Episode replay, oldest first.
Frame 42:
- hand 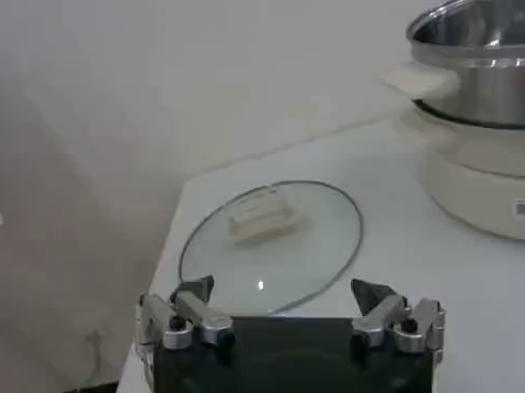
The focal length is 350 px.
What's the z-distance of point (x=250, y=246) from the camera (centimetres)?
Roughly 53.4 cm from the viewpoint.

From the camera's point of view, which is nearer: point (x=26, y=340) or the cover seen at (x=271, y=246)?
Pretty sure it's the cover seen at (x=271, y=246).

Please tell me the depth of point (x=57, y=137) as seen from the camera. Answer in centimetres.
The depth is 76.9 cm.

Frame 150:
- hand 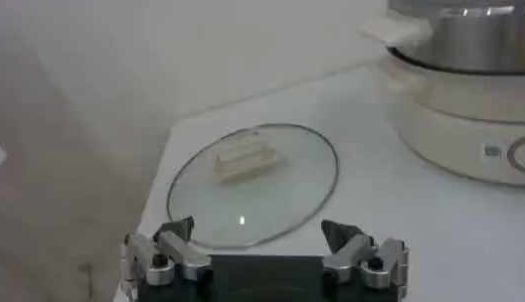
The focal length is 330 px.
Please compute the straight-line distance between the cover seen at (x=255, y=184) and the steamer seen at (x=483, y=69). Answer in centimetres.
Estimated: 32.4 cm.

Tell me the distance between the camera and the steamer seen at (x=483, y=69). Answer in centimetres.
31.7 cm.

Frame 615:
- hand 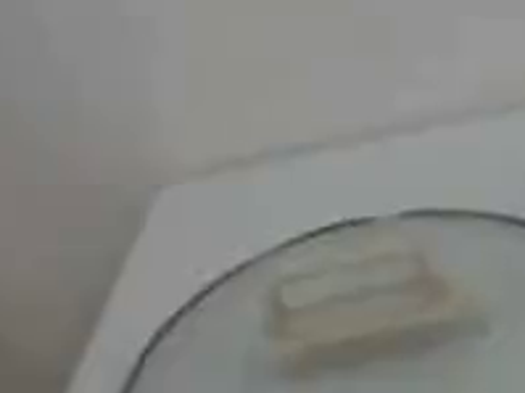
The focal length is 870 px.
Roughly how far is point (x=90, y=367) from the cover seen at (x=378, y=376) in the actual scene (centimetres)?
Looks like 19.6 cm.

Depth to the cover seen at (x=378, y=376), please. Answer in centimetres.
Depth: 45.4 cm.

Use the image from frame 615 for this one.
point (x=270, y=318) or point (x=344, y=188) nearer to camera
Should be point (x=270, y=318).

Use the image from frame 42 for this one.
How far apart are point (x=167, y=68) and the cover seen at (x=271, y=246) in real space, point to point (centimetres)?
roughly 41.0 cm

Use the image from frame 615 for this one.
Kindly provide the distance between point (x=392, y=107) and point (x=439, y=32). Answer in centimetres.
Around 7.1 cm, point to point.

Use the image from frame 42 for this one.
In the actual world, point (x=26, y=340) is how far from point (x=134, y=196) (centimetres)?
Somewhere around 76.9 cm.

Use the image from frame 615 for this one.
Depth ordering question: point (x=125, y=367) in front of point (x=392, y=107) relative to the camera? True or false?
true

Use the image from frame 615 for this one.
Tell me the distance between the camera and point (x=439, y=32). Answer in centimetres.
I'd estimate 67.1 cm.

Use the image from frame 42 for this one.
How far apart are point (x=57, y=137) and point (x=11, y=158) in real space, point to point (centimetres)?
Around 13.4 cm.

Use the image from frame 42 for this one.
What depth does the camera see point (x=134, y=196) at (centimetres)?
Around 84.9 cm.

